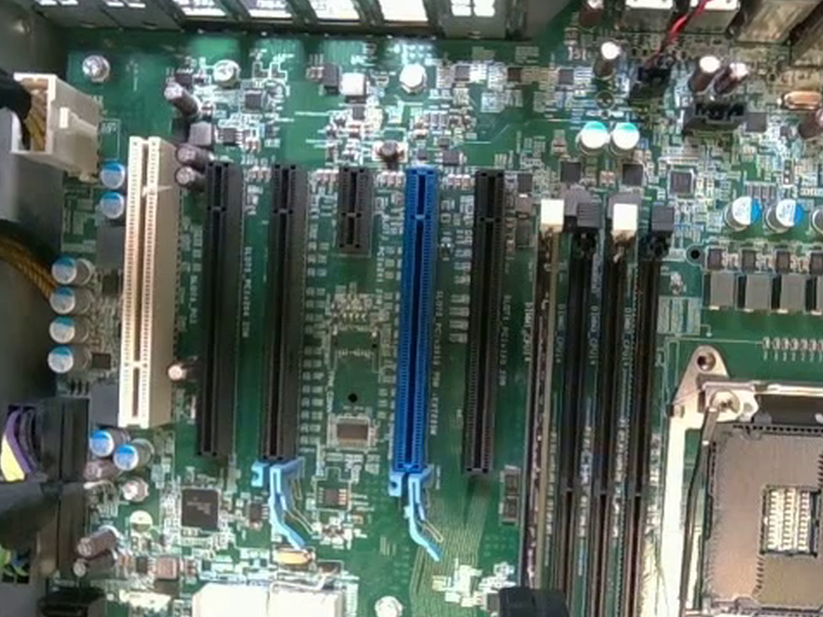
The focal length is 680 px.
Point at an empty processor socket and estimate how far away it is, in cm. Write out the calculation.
Pixel: (791, 526)
Endpoints: (785, 615), (796, 427)
Size in pixels = √((796 − 785)² + (615 − 427)²) = 188 px
True size ≈ 5.8 cm
Distance = focal length × true size / size in pixels = 680 × 5.8 / 188 = 21.0 cm
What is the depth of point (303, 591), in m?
0.211
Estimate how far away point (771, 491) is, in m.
0.208
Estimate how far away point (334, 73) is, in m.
0.210
